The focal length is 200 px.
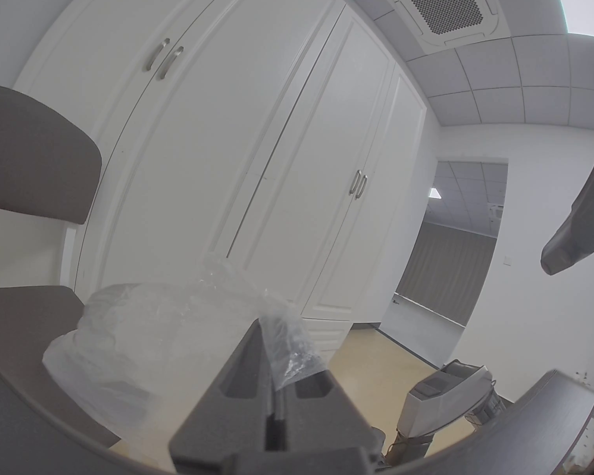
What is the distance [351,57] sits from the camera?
0.632 meters

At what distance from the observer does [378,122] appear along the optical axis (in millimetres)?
792

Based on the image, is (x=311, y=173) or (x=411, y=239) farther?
(x=411, y=239)

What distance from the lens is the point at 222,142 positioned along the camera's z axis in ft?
1.599

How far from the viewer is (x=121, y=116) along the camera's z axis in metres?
0.326

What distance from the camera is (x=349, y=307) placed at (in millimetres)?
1019

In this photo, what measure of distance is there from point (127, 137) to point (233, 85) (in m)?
0.317

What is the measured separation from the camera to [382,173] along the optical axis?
0.883 metres

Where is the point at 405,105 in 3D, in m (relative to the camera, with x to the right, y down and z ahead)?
(0.597, -0.679, 0.880)

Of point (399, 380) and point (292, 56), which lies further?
point (399, 380)

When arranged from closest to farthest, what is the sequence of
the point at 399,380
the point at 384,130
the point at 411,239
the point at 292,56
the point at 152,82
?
1. the point at 152,82
2. the point at 292,56
3. the point at 384,130
4. the point at 399,380
5. the point at 411,239

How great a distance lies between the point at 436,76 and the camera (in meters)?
1.600

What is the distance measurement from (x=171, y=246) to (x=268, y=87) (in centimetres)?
54.3

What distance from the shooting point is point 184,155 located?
44.4cm

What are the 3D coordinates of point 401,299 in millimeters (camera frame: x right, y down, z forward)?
(3271, 1980, 5983)

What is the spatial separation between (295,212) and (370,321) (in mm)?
2193

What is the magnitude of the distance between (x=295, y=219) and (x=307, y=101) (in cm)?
40.2

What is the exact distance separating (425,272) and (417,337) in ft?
12.718

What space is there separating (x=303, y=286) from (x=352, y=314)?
43.0 centimetres

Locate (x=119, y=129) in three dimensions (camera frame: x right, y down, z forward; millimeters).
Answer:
(-424, -254, 335)

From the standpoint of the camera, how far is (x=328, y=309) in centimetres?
93.0

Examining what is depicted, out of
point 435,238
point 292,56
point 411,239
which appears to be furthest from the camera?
point 435,238

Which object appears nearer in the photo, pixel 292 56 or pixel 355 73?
pixel 292 56
